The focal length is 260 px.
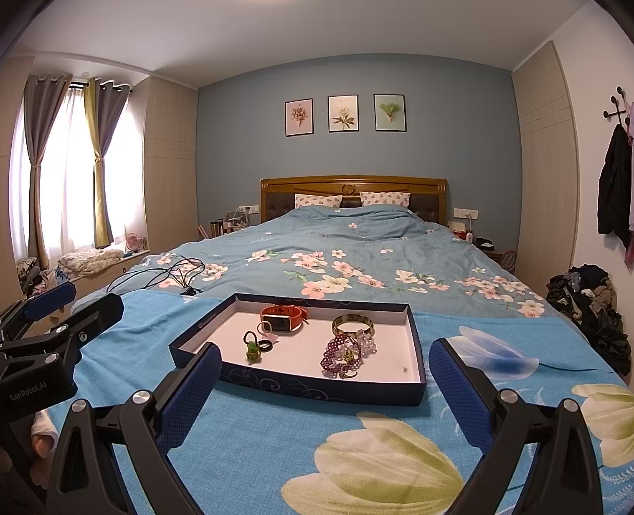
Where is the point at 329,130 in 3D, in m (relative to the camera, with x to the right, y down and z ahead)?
(0.113, -1.254, 2.299)

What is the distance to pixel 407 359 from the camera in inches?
11.36

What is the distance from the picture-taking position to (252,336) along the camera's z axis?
13.99 inches

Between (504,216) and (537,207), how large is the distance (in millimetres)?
420

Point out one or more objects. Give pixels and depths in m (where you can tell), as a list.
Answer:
- green charm (252, 351): 0.300 m
- blue cloth (256, 443): 0.176 m
- tray (297, 380): 0.230 m
- bangle (353, 325)
- bed (343, 259): 1.004 m
- orange band (282, 318)

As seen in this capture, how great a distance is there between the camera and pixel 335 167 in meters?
2.376

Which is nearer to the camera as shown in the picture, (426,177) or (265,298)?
(265,298)

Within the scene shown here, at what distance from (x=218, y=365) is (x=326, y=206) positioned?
2.161 meters

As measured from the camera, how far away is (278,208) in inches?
98.68

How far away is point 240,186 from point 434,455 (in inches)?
113.03

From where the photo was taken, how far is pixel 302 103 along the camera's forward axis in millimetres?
2291

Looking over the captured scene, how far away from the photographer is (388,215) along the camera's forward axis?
193.8 centimetres

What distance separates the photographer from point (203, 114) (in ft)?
8.494

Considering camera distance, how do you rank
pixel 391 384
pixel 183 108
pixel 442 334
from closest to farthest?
pixel 391 384 → pixel 442 334 → pixel 183 108

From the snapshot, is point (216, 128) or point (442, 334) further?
point (216, 128)

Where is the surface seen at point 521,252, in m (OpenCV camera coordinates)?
(2.015, -0.087, 1.941)

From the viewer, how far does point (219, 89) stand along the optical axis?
2457 millimetres

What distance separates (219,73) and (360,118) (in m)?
1.716
